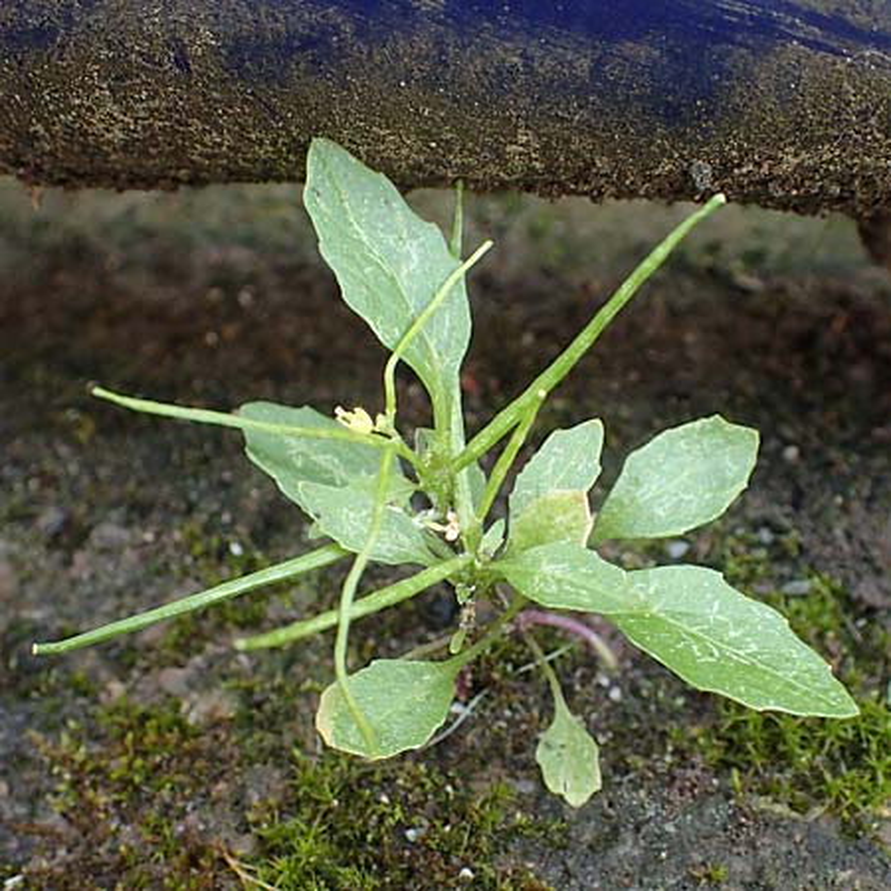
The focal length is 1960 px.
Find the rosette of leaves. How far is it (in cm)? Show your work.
Location: (464, 495)
Edge pixels: (309, 210), (850, 715)
Size in the image = √((850 − 309)² + (715 − 210)²) = 740 px
Actual size ≈ 9.2 cm
Distance = focal length × actual size ÷ size in the image = 1960 × 9.2 ÷ 740 = 24.4 cm
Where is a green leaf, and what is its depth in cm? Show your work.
Location: (690, 626)
Edge pixels: (495, 563), (856, 705)
Size in the image = √((856 − 495)² + (705 − 563)²) = 388 px
Actual size ≈ 4.6 cm
Distance = focal length × actual size ÷ size in the image = 1960 × 4.6 ÷ 388 = 23.2 cm
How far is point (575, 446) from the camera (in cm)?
25.0
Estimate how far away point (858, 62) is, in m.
0.251
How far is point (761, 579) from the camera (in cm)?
29.5
